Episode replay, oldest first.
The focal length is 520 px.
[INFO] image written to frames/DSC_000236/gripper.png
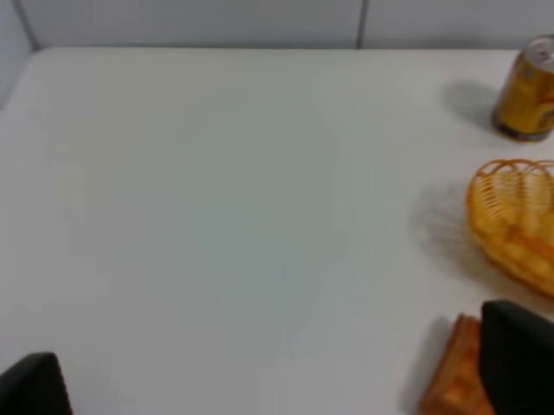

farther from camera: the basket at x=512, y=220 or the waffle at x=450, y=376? the basket
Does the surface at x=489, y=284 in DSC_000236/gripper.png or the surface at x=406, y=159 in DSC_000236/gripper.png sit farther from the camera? the surface at x=406, y=159 in DSC_000236/gripper.png
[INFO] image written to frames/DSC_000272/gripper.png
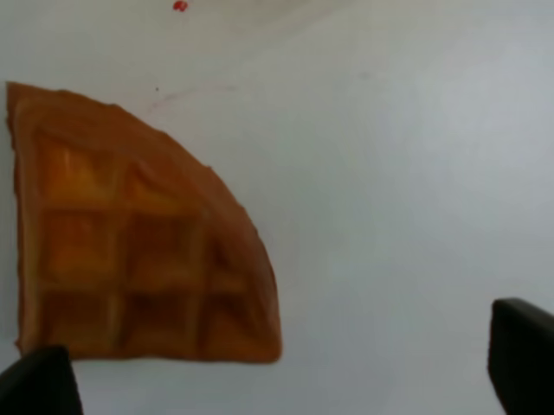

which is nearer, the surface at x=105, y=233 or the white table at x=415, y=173 the surface at x=105, y=233
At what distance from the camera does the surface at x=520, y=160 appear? 17.6 cm
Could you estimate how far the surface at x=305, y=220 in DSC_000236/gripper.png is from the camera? 47.1 cm
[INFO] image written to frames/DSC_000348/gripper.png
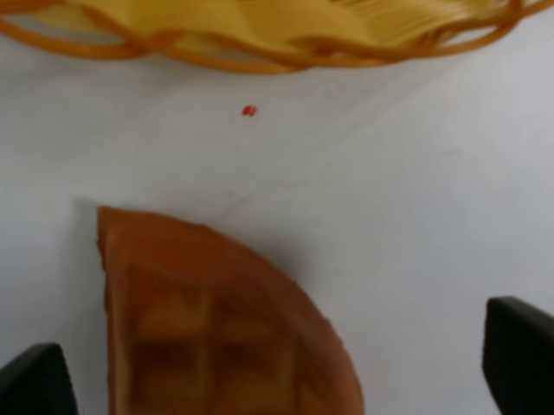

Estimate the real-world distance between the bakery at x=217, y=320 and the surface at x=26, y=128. 7.5 cm
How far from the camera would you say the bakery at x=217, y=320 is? 14.0 cm
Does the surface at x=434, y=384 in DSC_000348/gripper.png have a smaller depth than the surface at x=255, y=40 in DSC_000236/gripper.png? yes
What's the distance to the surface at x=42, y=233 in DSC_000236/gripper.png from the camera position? 45.7 cm
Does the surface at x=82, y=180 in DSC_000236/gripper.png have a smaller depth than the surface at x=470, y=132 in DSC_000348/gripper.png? no
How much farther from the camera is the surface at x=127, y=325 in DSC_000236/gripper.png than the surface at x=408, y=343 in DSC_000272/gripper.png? 22.4 cm
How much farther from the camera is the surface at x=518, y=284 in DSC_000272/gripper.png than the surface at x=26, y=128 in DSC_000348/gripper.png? 3.6 cm
